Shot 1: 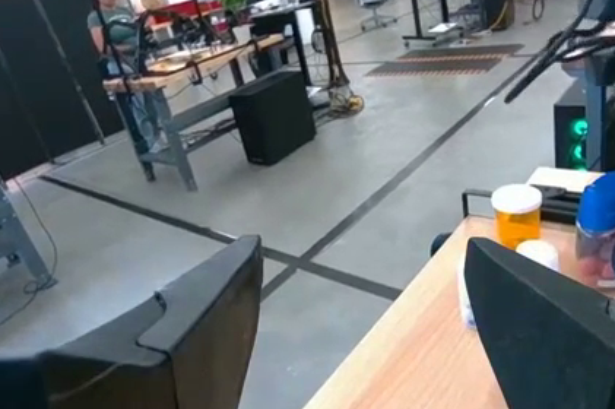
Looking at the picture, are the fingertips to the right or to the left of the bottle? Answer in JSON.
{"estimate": "left"}
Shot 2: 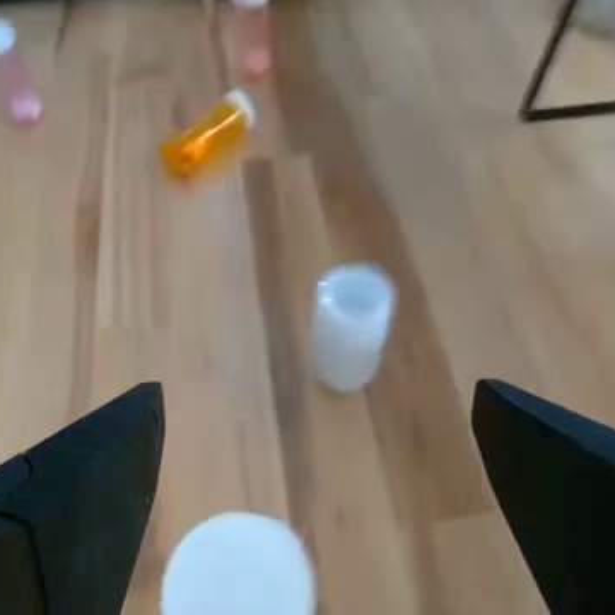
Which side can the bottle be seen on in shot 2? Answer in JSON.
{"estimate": "left"}
